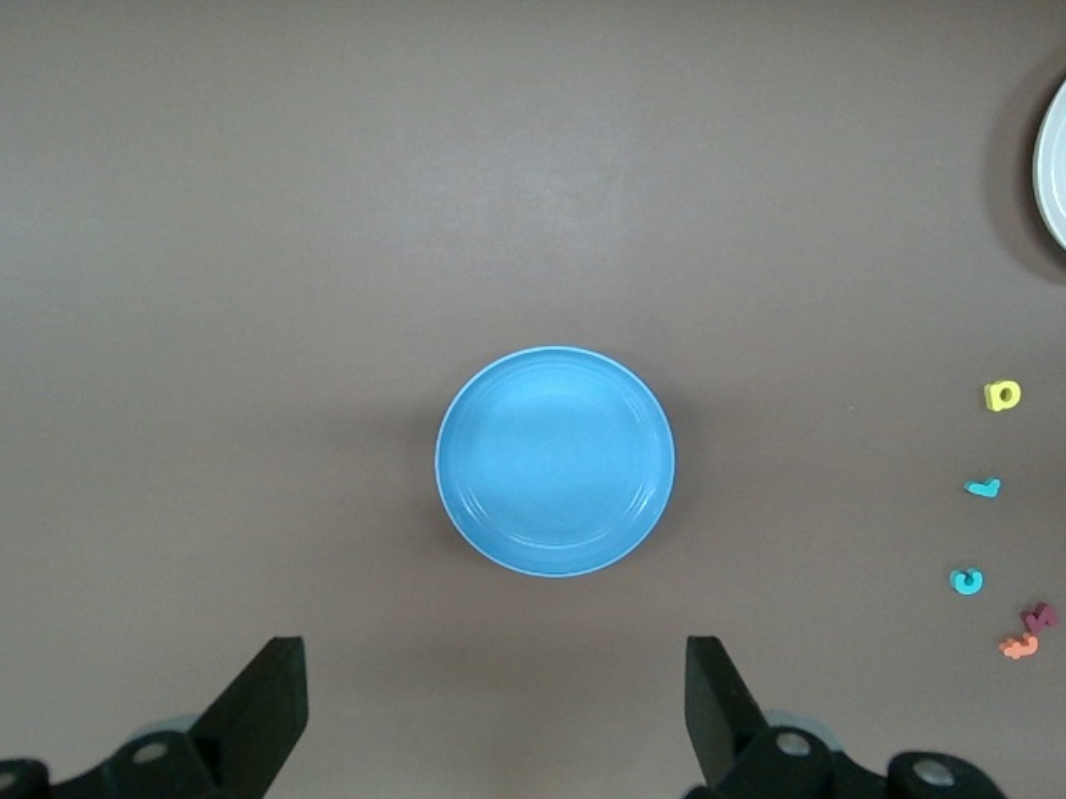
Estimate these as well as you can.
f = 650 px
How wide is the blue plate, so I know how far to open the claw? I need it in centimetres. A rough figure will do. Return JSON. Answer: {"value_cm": 20}
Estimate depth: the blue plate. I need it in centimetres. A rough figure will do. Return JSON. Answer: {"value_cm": 55}
